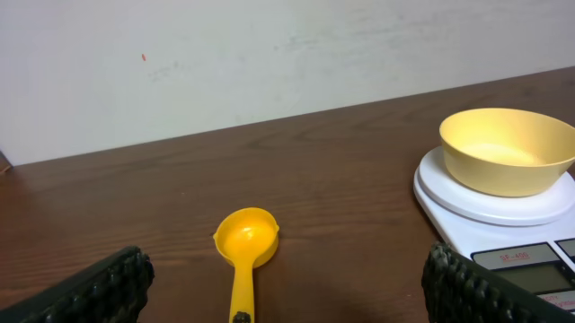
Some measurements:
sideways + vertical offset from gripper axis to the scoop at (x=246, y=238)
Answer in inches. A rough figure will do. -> left 2 in, down 6 in
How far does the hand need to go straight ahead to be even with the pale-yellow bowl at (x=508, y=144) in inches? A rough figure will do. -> approx. 9 in
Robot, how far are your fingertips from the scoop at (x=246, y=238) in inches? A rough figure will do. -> approx. 9 in
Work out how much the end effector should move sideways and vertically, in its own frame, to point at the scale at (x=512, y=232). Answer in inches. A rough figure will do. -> right 8 in, down 4 in
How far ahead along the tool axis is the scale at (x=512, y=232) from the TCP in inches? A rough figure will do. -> approx. 5 in
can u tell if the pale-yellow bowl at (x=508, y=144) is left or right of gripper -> right
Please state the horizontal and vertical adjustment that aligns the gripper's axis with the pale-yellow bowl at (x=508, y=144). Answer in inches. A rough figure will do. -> right 10 in, down 2 in
